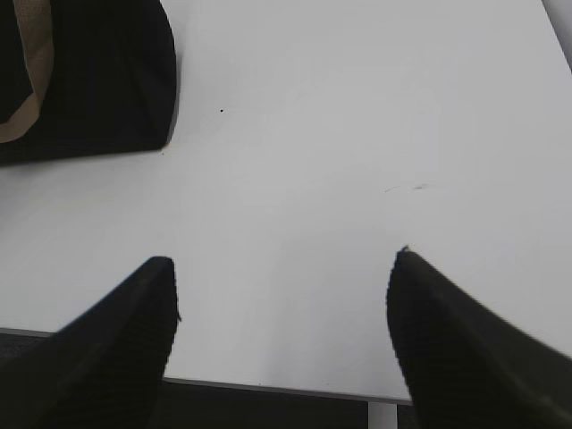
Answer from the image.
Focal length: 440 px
estimated depth of the bag near (99,72) ... 377 millimeters
Distance (point (105,378), the bag near (99,72)) ... 355 millimeters
point (301,171)-point (78,315) closer to camera ... Point (78,315)
